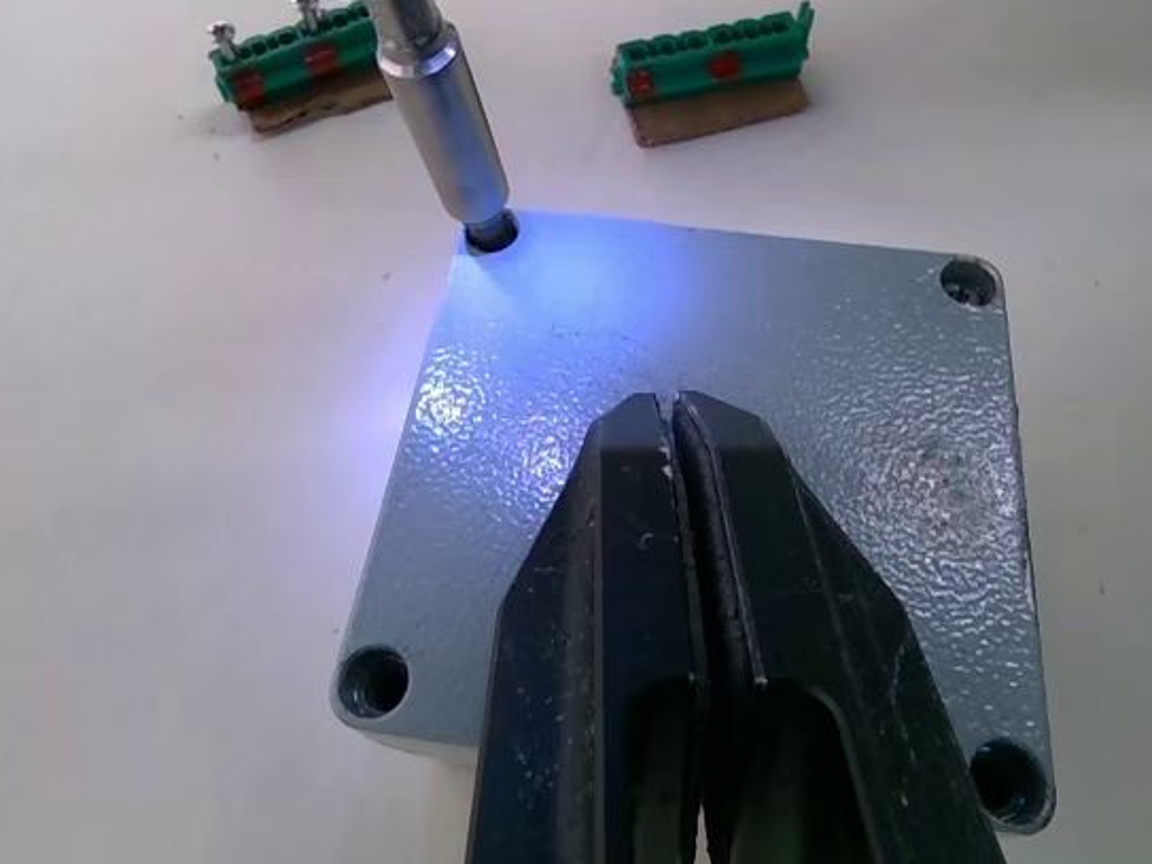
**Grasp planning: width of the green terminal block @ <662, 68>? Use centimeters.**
The true width of the green terminal block @ <662, 68> is 1.2 cm.

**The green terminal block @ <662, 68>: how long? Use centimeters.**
The physical length of the green terminal block @ <662, 68> comes to roughly 4.3 cm.

